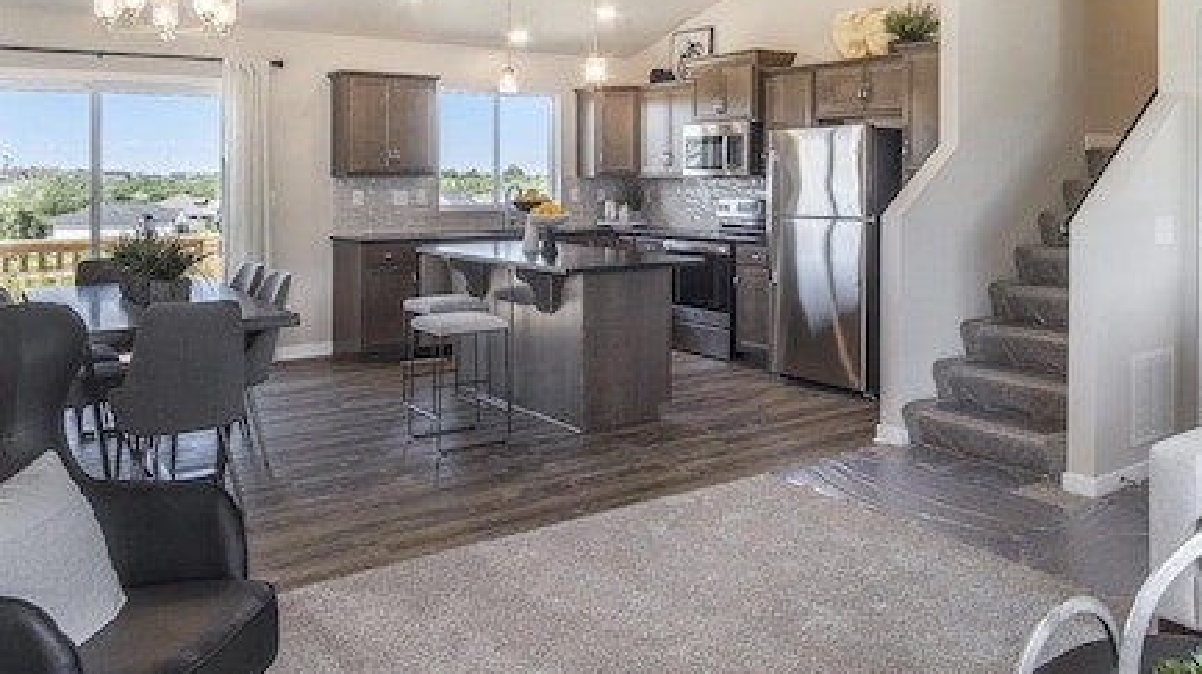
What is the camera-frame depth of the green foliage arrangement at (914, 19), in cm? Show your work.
Edges: (882, 21), (939, 21)
Real size across the view ≈ 37.5 cm
Apparent size = 939 − 882 = 57 px
Focal length ≈ 990 px
Distance from the camera = focal length × real size / apparent size = 990 × 37.5 / 57 = 651.3 cm
